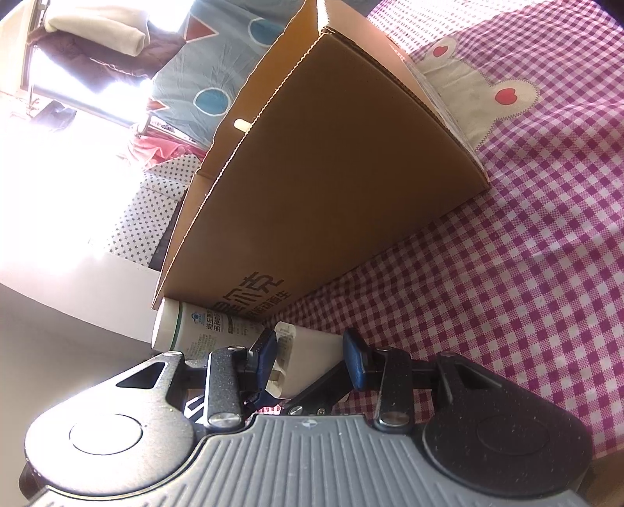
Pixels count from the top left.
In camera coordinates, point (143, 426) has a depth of 5 centimetres.
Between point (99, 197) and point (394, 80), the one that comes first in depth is point (394, 80).
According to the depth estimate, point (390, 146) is 11 centimetres from the camera.
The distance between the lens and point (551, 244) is 9 centimetres.
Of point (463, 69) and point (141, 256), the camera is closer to point (463, 69).
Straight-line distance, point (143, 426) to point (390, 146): 12 centimetres.
